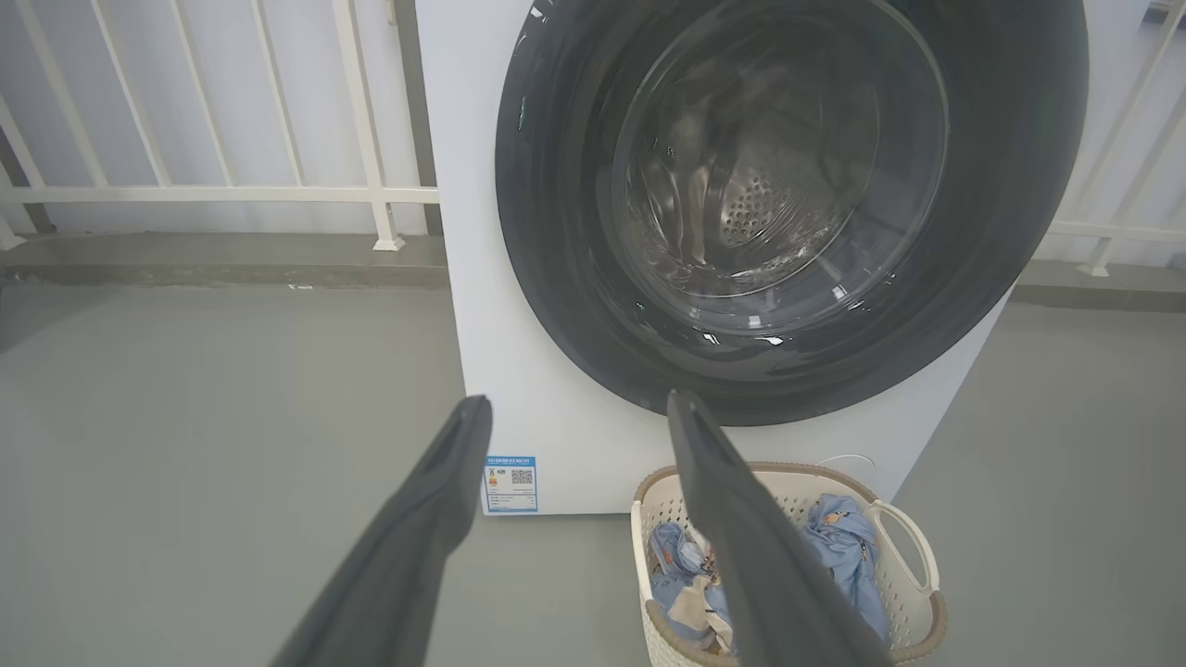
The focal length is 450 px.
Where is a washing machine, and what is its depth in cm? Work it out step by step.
Position in the image: (751, 177)
Edge pixels: (448, 257), (1028, 257)
Apparent span = 1028 - 448 = 580 px
True span ≈ 52.7 cm
Distance from the camera = focal length * true span / apparent span = 450 * 52.7 / 580 = 40.9 cm
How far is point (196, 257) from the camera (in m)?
1.10
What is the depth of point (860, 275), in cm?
45.3
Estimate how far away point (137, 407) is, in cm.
77.1
